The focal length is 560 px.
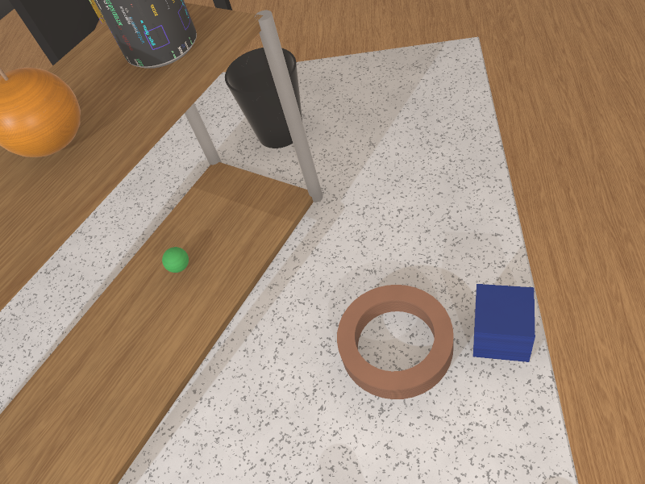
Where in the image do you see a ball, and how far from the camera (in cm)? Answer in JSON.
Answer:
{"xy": [175, 260], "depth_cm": 62.8}

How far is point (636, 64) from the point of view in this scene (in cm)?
196.9

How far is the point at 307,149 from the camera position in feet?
2.04

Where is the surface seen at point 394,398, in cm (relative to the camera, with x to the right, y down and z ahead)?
(6.7, 14.5, 52.2)

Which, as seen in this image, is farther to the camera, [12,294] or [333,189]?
[333,189]

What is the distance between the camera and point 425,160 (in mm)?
696

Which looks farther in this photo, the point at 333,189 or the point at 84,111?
the point at 333,189

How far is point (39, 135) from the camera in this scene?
40.0cm

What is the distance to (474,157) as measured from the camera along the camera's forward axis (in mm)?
684

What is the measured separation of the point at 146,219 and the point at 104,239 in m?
0.06

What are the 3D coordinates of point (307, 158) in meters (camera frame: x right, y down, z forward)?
(-0.017, -0.094, 0.630)

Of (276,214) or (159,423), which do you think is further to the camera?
(276,214)

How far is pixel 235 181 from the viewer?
2.367 ft

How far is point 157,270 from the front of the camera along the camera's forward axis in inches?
25.89

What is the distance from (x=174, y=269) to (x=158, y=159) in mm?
226

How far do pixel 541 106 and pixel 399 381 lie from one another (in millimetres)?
1685

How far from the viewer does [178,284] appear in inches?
25.19

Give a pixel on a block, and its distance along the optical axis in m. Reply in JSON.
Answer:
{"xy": [504, 323], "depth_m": 0.495}

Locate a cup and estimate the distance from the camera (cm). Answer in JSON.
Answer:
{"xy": [265, 102], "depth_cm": 68.2}

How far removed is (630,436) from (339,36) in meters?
1.84
